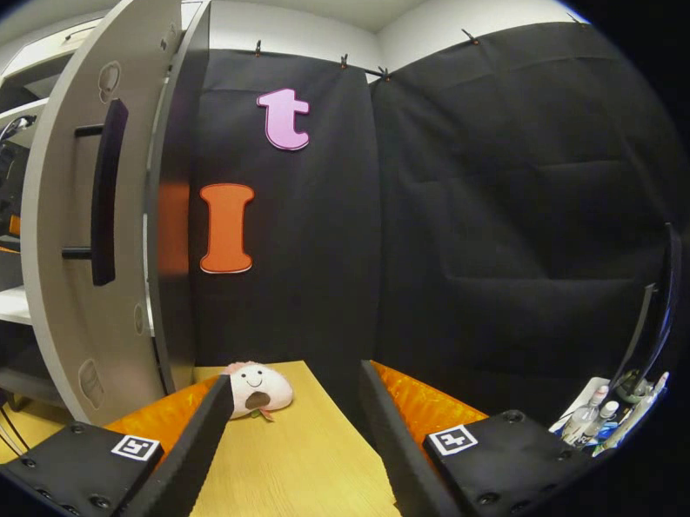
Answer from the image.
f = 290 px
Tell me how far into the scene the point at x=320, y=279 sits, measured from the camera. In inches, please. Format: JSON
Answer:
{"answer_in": 36.8}
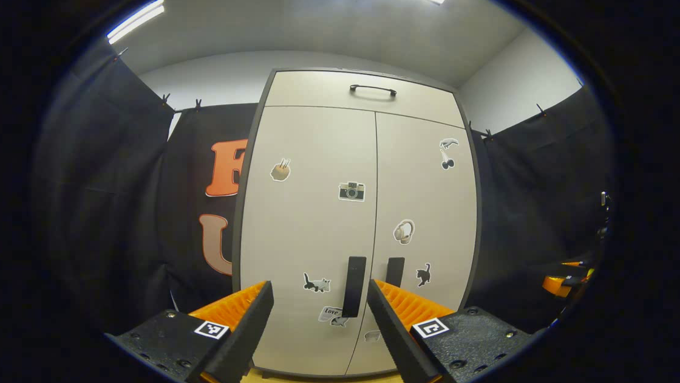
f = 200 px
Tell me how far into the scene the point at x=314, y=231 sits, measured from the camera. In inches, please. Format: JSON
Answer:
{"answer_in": 12.9}
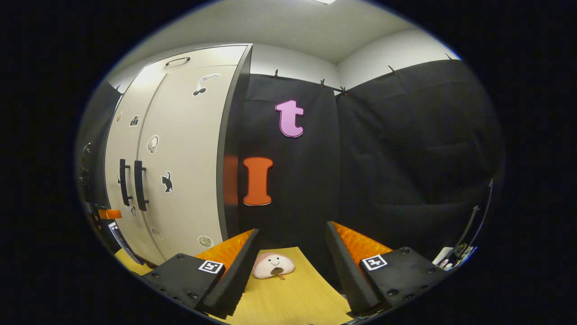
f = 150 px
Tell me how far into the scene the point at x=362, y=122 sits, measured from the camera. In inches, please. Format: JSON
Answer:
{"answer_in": 32.4}
